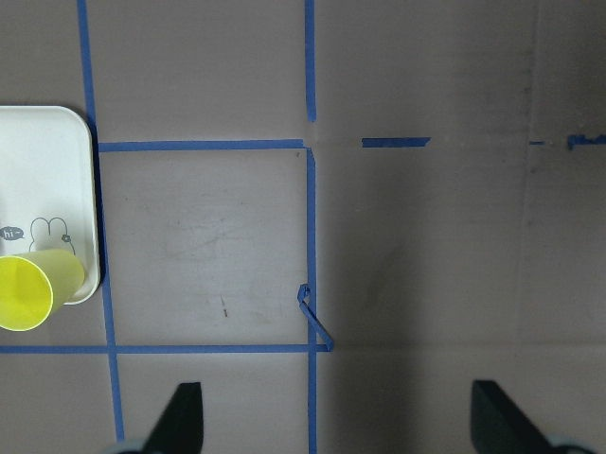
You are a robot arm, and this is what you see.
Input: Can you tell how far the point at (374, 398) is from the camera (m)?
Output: 0.529
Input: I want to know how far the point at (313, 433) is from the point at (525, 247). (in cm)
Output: 33.5
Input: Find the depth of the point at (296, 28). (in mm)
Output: 459
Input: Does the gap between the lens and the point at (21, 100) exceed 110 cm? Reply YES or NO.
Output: NO
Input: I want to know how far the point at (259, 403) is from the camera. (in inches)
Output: 20.9
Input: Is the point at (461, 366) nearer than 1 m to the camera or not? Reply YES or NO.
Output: YES
